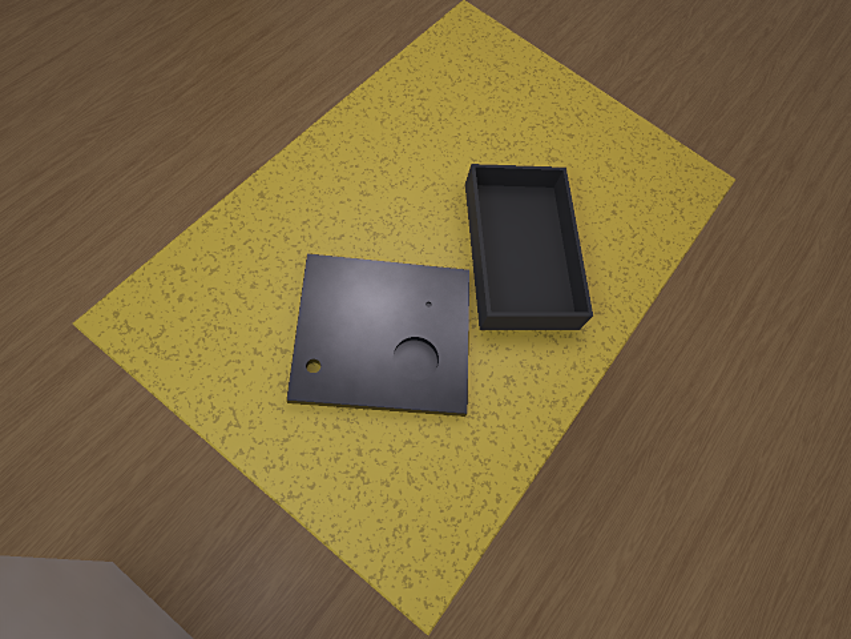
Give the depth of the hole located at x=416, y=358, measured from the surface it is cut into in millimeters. 11 millimetres
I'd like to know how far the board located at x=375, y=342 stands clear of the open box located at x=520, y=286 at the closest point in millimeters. 8 millimetres
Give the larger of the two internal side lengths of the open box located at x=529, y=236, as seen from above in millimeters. 202 millimetres
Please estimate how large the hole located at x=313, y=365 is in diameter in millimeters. 16 millimetres
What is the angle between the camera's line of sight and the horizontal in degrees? 66 degrees
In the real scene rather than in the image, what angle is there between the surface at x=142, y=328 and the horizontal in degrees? 0 degrees
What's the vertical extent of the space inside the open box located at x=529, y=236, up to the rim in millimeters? 38 millimetres
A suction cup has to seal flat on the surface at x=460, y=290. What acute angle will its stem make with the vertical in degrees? 0 degrees
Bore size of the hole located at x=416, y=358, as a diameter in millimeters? 52 millimetres
